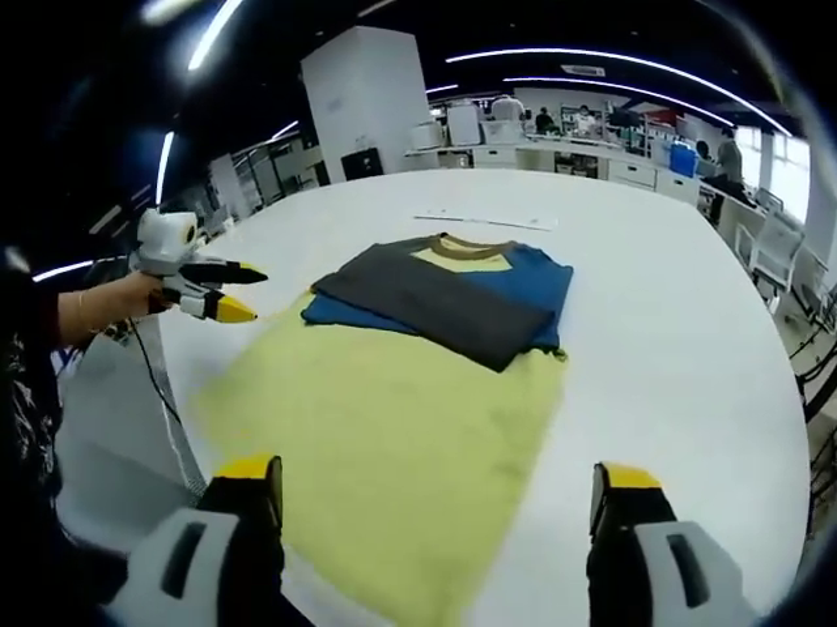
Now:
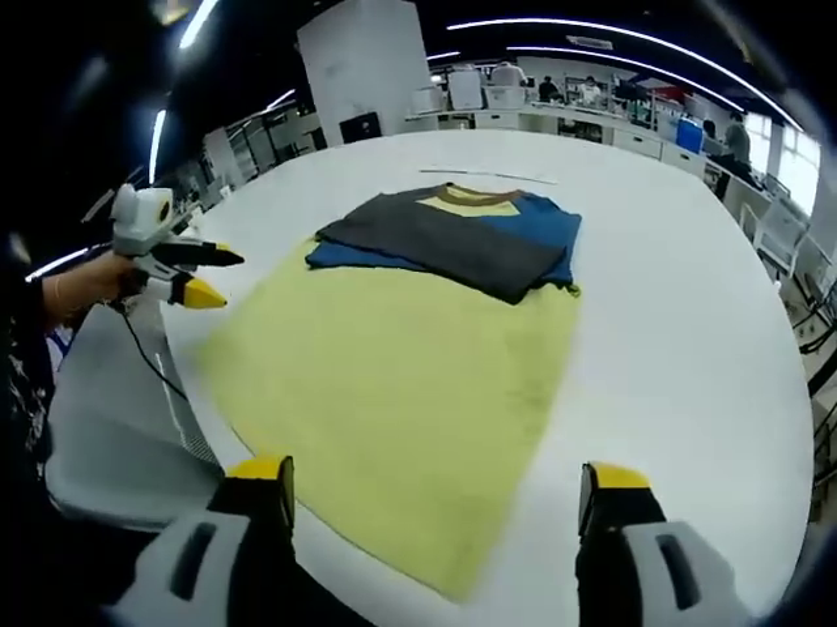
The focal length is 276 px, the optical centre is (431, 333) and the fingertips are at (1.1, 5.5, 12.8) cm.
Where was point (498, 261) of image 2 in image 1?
[487, 326]
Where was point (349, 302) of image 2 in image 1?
[342, 365]
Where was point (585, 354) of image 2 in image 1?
[569, 423]
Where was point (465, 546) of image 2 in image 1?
[445, 598]
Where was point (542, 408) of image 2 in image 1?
[524, 480]
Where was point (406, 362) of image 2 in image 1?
[393, 430]
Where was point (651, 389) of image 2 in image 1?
[637, 453]
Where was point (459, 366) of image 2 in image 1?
[444, 437]
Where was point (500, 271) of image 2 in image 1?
[487, 336]
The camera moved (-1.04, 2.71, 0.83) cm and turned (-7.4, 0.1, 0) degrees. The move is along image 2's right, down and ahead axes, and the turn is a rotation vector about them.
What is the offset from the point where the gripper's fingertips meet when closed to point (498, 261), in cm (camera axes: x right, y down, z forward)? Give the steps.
Same point in image 1: (487, 326)
Lens distortion: too large to triangulate
Estimated depth ≈ 24.6 cm
Right of the camera ≈ 6.3 cm
Down from the camera ≈ -6.7 cm
Offset = (right, down, depth) − fingertips = (6.3, -6.7, 24.6) − (1.1, 5.5, 12.8) = (5.2, -12.2, 11.8) cm
Between the fingers? no
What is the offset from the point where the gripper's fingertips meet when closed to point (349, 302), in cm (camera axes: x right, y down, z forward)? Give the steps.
Same point in image 1: (342, 365)
Lens distortion: too large to triangulate
Estimated depth ≈ 25.2 cm
Right of the camera ≈ -7.7 cm
Down from the camera ≈ -3.0 cm
Offset = (right, down, depth) − fingertips = (-7.7, -3.0, 25.2) − (1.1, 5.5, 12.8) = (-8.8, -8.5, 12.4) cm
Between the fingers? no
